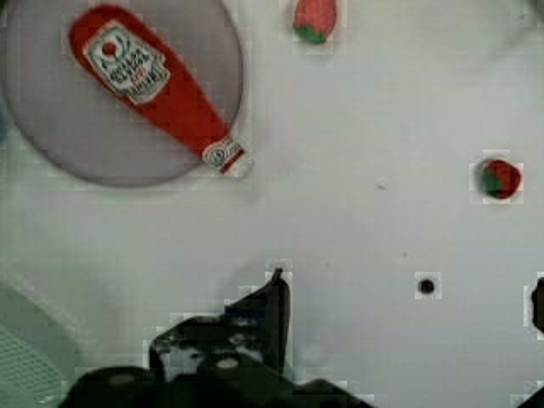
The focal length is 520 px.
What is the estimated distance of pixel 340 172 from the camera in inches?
22.42

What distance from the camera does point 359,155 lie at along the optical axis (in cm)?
55.8

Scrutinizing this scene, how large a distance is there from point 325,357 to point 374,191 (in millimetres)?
186

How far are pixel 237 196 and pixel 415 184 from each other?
194 mm

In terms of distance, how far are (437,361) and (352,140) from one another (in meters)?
0.248

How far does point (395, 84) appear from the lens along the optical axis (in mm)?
534

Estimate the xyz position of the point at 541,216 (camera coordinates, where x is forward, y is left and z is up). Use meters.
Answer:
(0.549, -0.290, -0.014)

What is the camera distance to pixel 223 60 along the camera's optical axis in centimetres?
50.8

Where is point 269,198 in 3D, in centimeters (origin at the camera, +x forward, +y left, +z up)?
(56.4, 0.3, 0.6)

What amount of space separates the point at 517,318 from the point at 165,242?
0.378 metres

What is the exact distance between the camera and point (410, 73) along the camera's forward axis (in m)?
0.532

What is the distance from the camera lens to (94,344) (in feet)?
1.818

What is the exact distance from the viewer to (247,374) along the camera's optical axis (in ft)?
0.321

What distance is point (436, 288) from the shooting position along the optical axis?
0.549 meters

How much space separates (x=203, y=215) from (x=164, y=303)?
0.325ft

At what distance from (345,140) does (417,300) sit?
0.611ft

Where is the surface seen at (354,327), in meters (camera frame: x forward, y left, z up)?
(0.555, -0.088, -0.131)

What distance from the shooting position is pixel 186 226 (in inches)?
21.89
